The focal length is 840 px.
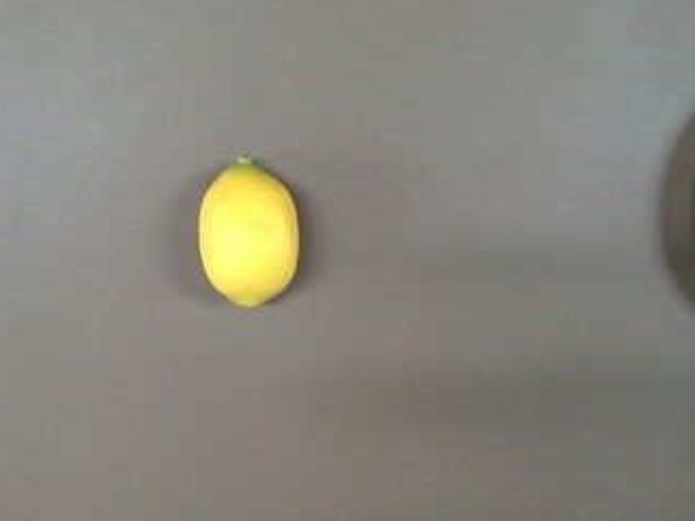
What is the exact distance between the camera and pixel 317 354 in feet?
1.868

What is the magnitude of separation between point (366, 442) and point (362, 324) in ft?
0.273

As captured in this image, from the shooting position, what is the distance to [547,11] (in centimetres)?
56.7

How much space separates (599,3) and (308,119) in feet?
0.663

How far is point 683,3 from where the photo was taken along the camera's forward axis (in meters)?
0.577

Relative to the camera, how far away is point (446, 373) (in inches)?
22.86

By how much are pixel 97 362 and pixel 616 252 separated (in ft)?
1.179

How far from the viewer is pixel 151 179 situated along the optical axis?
54.7 cm

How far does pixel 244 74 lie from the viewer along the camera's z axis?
0.549m

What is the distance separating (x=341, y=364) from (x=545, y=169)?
0.619 ft

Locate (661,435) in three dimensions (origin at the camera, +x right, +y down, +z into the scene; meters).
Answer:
(0.218, 0.123, 0.601)

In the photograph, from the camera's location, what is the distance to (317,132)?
1.828 ft

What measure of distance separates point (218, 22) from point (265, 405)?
0.256 metres

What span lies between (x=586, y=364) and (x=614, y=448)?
0.211ft

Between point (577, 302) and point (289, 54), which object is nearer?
point (289, 54)

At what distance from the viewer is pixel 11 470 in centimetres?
55.1

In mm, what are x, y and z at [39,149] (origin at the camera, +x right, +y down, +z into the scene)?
(-203, -73, 537)

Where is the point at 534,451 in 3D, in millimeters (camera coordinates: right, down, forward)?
(129, 133, 592)

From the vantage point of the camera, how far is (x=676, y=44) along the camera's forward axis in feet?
1.897

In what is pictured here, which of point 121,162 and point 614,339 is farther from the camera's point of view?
point 614,339
